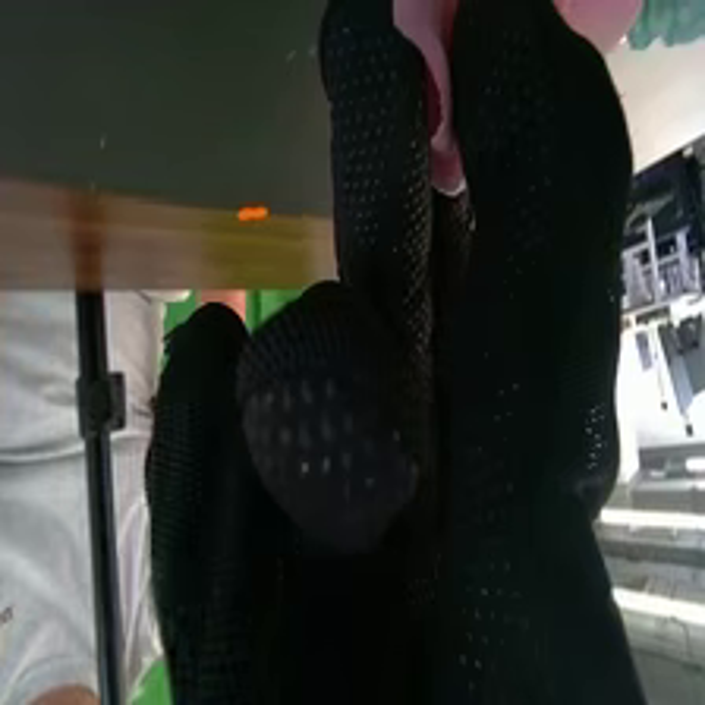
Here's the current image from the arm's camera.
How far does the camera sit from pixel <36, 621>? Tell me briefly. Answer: Its depth is about 19.0 inches.
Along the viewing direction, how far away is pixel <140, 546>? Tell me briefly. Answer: About 22.6 inches from the camera.
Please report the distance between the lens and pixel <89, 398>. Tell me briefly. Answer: Its depth is about 11.3 inches.
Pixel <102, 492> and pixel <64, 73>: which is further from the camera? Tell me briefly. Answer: I'd go with pixel <102, 492>.
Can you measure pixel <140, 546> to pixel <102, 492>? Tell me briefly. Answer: Looks like 13.3 inches.
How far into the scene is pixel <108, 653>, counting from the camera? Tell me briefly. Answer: The depth is 11.3 inches.
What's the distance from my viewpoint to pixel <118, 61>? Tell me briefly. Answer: Roughly 6.2 inches.
